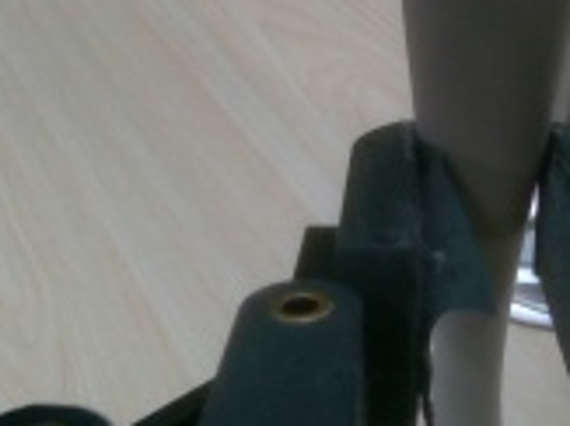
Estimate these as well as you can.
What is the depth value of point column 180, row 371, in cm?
It's roughly 31.7 centimetres from the lens.
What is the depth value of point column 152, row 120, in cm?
It's roughly 41.5 centimetres from the lens.
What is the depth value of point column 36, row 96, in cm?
It's roughly 44.2 centimetres from the lens.
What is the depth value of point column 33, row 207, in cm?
It's roughly 38.8 centimetres from the lens.
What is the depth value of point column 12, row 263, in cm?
It's roughly 36.7 centimetres from the lens.
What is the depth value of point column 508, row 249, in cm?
It's roughly 10.5 centimetres from the lens.
